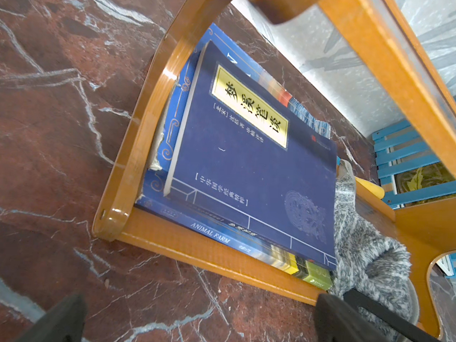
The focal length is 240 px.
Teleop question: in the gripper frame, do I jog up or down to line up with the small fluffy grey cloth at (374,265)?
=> down
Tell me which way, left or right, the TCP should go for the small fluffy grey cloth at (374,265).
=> right
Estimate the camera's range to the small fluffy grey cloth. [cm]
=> roughly 26.6 cm
